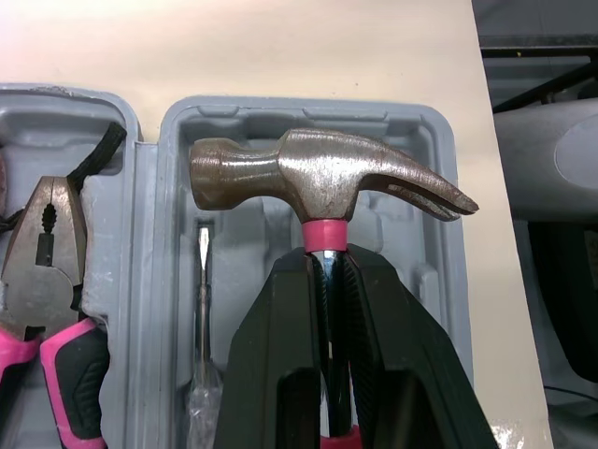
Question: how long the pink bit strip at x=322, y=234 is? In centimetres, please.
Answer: 1.1 cm

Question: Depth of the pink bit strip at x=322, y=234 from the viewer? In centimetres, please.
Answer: 9.4 cm

